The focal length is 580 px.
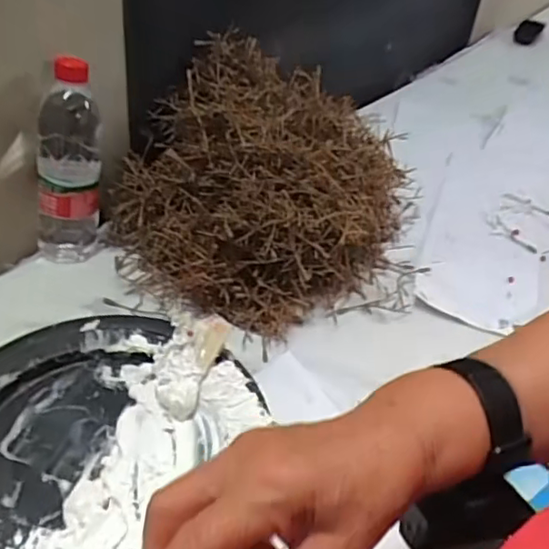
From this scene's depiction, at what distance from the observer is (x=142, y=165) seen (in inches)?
27.34

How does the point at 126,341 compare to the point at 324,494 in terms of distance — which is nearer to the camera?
the point at 324,494

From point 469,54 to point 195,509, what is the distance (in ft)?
4.553

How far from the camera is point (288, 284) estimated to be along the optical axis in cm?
63.5

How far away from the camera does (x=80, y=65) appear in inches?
22.07

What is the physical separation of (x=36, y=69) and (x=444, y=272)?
0.503 m

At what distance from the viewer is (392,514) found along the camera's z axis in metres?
0.259

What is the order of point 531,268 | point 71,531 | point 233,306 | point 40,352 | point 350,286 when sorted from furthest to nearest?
point 531,268 → point 350,286 → point 233,306 → point 40,352 → point 71,531

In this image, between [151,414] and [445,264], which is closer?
[151,414]

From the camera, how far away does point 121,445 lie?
1.549ft

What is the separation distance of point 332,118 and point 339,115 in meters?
0.018

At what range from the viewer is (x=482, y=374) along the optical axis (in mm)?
302

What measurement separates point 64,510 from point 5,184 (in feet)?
1.163

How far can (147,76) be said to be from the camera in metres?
0.668

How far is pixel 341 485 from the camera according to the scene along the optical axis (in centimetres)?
25.1

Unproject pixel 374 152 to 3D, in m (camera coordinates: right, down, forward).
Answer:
(0.127, -0.155, 0.740)

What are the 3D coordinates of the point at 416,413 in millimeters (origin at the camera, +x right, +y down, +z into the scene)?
(70, 68, 287)

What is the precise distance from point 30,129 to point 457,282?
507 millimetres

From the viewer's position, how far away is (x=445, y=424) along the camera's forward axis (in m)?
0.282

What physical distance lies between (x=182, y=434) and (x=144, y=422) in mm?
34

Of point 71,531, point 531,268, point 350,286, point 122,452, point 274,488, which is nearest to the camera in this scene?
point 274,488

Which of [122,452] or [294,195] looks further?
[294,195]

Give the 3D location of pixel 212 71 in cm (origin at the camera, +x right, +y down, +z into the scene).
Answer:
(-7.5, -24.6, 70.7)
